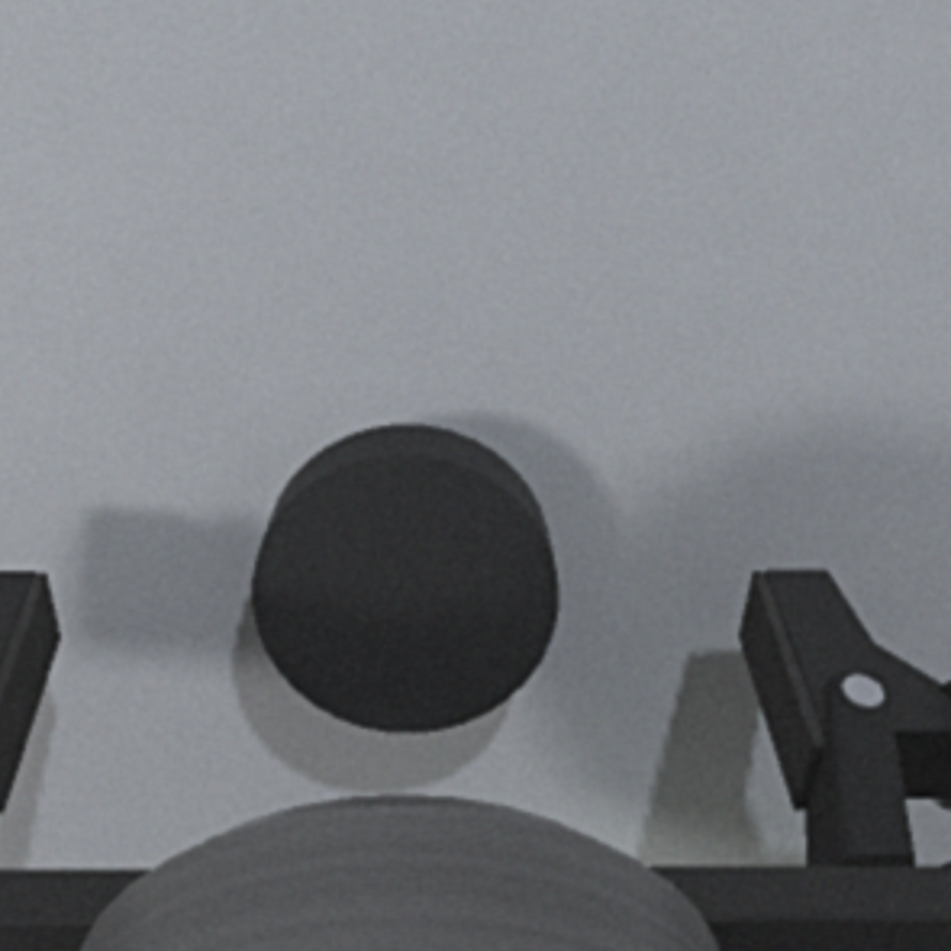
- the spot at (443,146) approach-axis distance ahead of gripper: 3.1 centimetres
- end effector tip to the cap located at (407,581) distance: 0.3 centimetres
